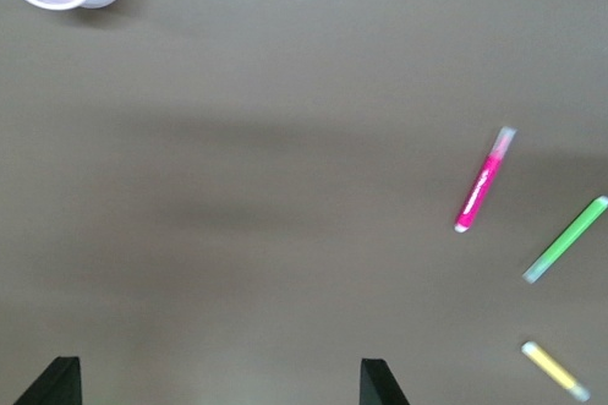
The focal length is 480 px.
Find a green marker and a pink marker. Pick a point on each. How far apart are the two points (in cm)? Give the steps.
Green marker: at (600, 203), depth ≈ 56.2 cm
Pink marker: at (488, 171), depth ≈ 54.6 cm
Gap in the image plane ≈ 14.8 cm
Depth gap = 56.2 - 54.6 = 1.6 cm
Straight-line distance = √(gap in the image plane² + depth gap²) = √(14.8² + 1.6²) = 14.9 cm
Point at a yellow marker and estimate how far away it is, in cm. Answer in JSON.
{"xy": [530, 349], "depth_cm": 63.5}
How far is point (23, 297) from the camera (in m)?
0.607
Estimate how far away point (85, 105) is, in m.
0.525
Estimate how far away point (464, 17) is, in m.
0.498
